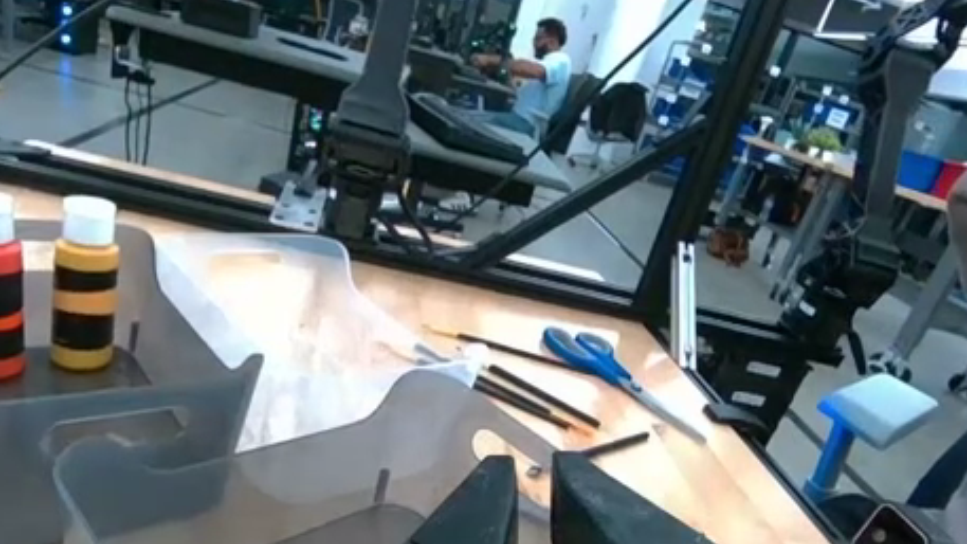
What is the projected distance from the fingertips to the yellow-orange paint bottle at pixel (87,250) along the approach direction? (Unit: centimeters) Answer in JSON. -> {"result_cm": 29.6}
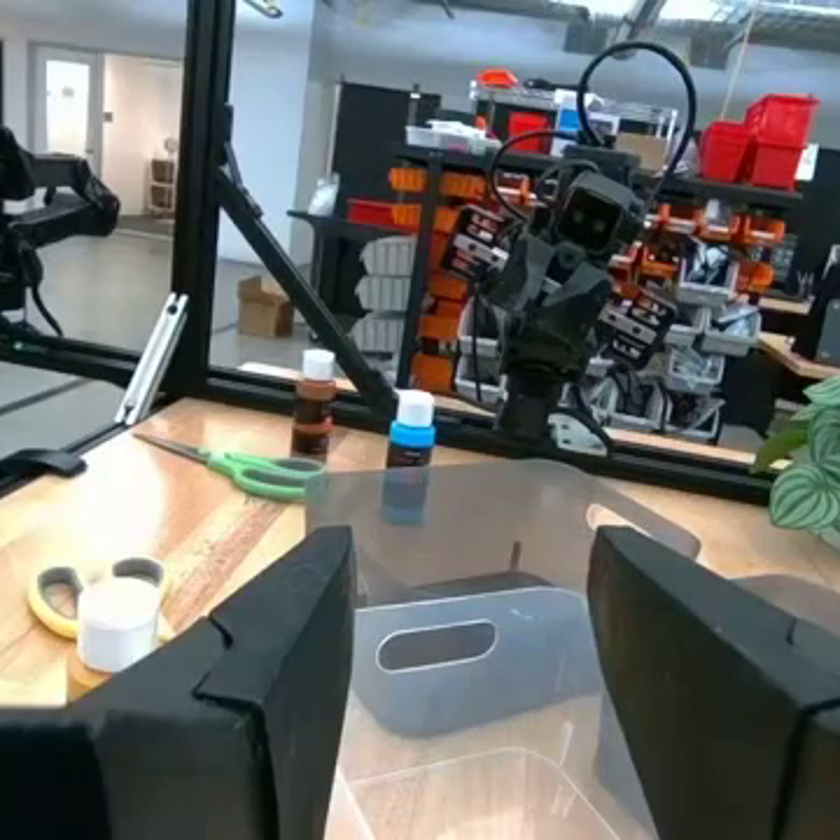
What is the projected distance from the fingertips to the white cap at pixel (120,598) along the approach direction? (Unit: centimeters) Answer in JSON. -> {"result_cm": 12.4}
